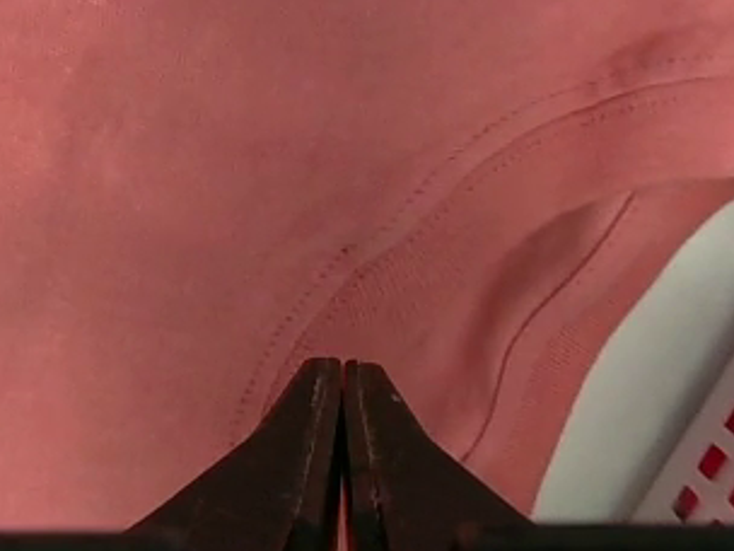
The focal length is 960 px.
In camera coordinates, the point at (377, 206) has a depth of 0.172m.
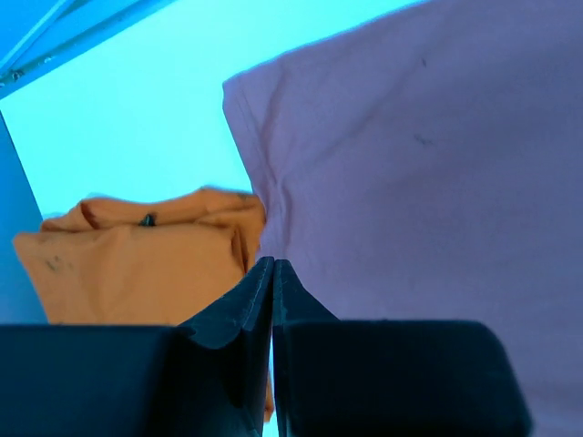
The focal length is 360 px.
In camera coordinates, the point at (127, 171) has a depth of 0.338m.
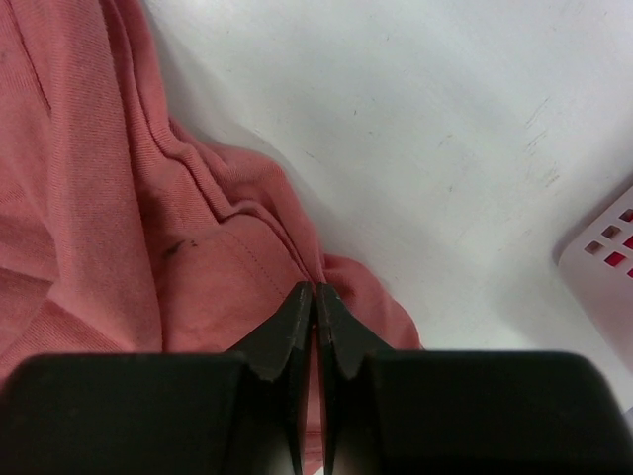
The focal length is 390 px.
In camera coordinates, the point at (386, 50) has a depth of 0.143m.
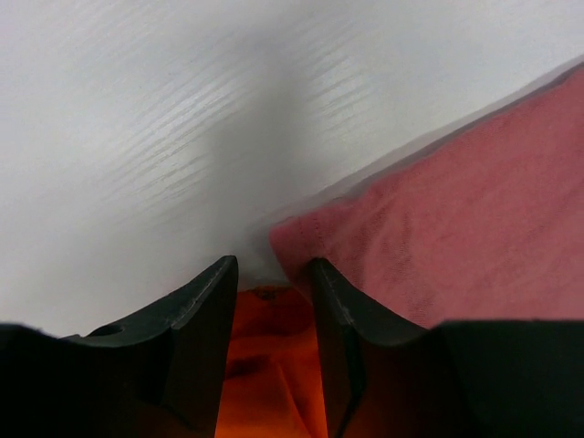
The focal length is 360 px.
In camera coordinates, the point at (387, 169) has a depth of 0.141m.
